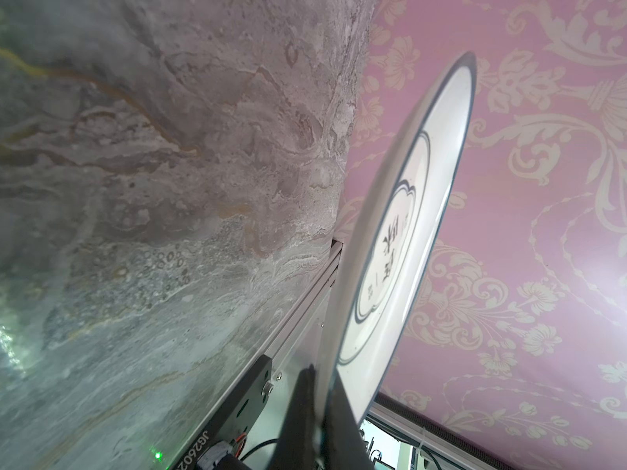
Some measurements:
Depth of the countertop @ column 151, row 163 from the viewer? Answer in cm. Answer in JSON.
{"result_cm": 9.9}

Give me the difference in range between pixel column 206, row 318 and the white dark-rimmed plate @ column 407, row 227, the first being farther. Answer in cm. Answer in JSON.
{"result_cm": 2.3}

How far does pixel column 607, row 364 lie from the point of view of this shot? Answer in cm. Answer in JSON.
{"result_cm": 33.5}

I want to know how far pixel column 153, row 367 is from the camera. Answer in cm. Answer in JSON.
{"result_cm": 13.3}

